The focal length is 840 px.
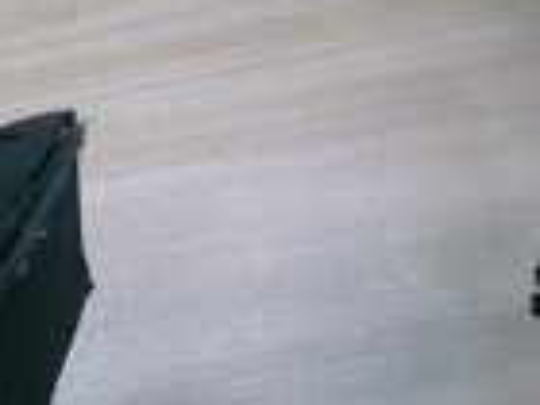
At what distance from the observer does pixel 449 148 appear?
155 millimetres

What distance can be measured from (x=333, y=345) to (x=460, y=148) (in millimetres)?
46

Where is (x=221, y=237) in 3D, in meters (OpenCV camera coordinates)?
(-0.008, 0.006, 0.143)

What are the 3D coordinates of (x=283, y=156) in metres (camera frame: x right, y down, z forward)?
(0.002, -0.009, 0.153)

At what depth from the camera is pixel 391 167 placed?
153mm

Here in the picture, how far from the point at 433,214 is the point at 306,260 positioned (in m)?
0.024

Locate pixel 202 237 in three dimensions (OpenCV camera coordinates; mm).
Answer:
(-12, 6, 143)

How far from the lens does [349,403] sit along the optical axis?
0.421ft

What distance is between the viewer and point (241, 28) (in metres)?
0.170

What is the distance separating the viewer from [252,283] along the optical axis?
13.9cm

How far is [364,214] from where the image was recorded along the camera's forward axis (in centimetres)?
14.7

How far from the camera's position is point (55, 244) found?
87mm

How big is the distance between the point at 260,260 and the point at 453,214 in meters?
0.035

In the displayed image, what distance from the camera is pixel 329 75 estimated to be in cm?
16.4

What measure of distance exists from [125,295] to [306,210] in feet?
0.112

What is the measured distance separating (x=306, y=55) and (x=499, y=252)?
0.054 metres

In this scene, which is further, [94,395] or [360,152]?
[360,152]

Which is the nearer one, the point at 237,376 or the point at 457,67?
the point at 237,376

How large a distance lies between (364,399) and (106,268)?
0.046 m

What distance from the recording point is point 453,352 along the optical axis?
5.25 inches
